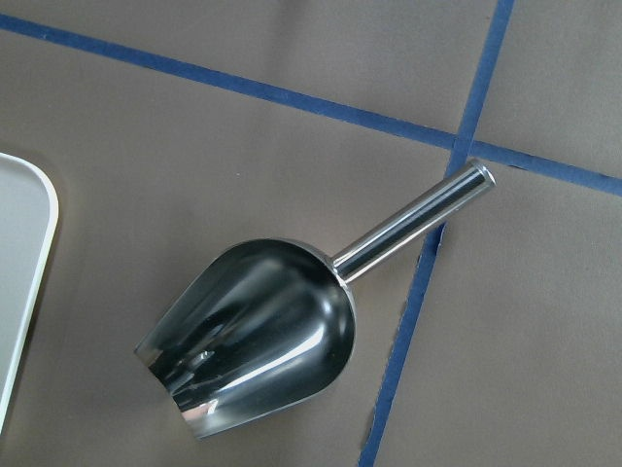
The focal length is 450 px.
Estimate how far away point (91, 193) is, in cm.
30.4
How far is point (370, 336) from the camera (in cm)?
29.2
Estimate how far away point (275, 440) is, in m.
0.298
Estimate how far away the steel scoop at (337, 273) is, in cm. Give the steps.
Physical size ≈ 23.6 cm
Opposite edges: (171, 395), (484, 167)
Size in pixels = √((484 − 171)² + (395 − 167)²) = 387 px
Depth = focal length × physical size / size in pixels = 450 × 23.6 / 387 = 27.4 cm
